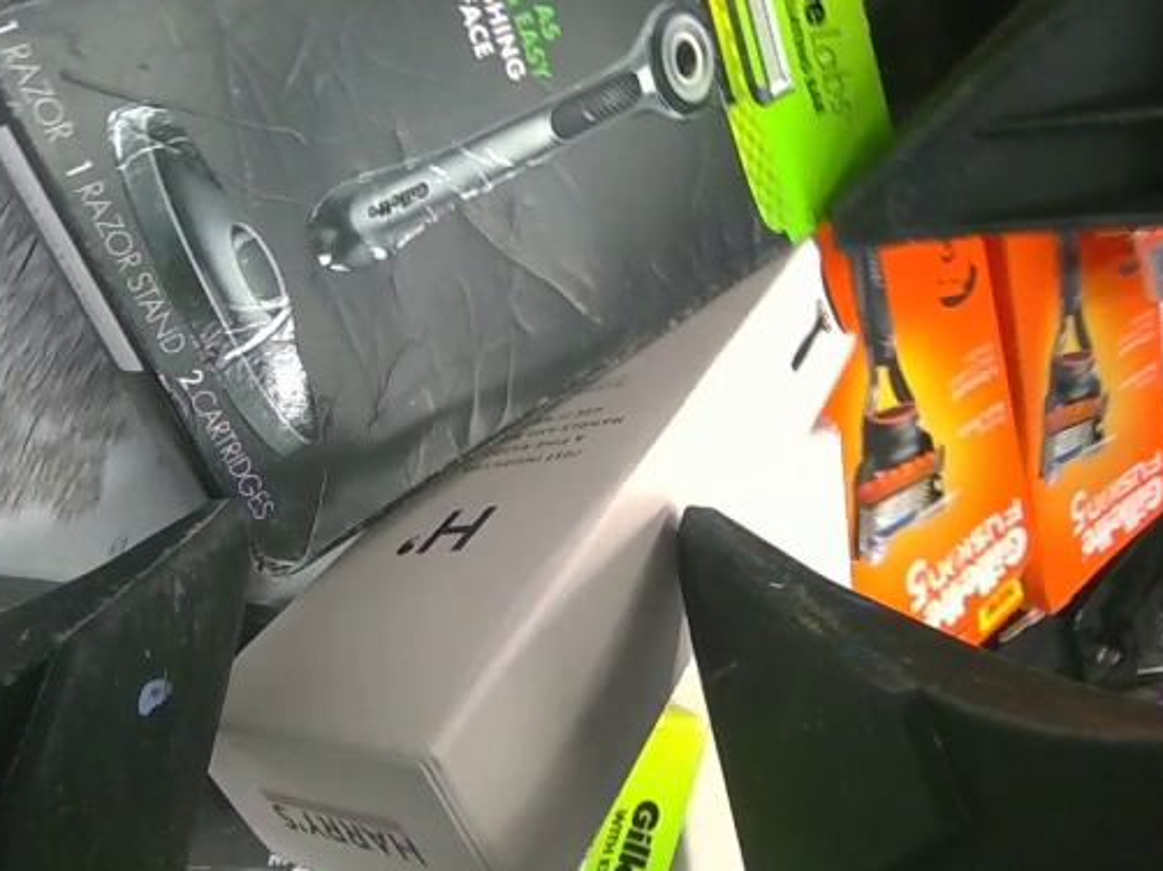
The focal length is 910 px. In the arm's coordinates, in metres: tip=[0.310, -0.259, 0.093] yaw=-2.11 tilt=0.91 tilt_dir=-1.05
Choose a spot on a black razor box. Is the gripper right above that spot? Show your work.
Black razor box: at (374, 163)
Going straight down, the gripper lands at: (462, 526)
Offset right in the image ≈ -0.006 m
Offset up in the image ≈ 0.059 m
Image right, in the arm's axes = (cos(yaw), sin(yaw)) = (cos(-2.11), sin(-2.11)) = (-0.513, -0.858)
Image up, in the arm's axes = (-sin(yaw), cos(yaw)) = (0.858, -0.513)
Move = offset right · image right + offset up · image up = -0.006 · (-0.513, -0.858) + 0.059 · (0.858, -0.513) = (0.054, -0.025) m
New position = tip + move = (0.310, -0.259) + (0.054, -0.025) = (0.364, -0.284) m
Distance to move = √(0.054² + (-0.025)²) = 0.060 m
Lined up (within 0.02 m)? 0.060 ≥ 0.02, so no
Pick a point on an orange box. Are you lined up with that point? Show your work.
Orange box: at (1078, 313)
Going straight down, the gripper lands at: (462, 526)
Offset right in the image ≈ 0.294 m
Offset up in the image ≈ 0.035 m
Image right, in the arm's axes = (cos(yaw), sin(yaw)) = (cos(-2.11), sin(-2.11)) = (-0.513, -0.858)
Image up, in the arm's axes = (-sin(yaw), cos(yaw)) = (0.858, -0.513)
Move = offset right · image right + offset up · image up = 0.294 · (-0.513, -0.858) + 0.035 · (0.858, -0.513) = (-0.121, -0.270) m
New position = tip + move = (0.310, -0.259) + (-0.121, -0.270) = (0.189, -0.529) m
Distance to move = √((-0.121)² + (-0.270)²) = 0.296 m
Lined up (within 0.02 m)? 0.296 ≥ 0.02, so no
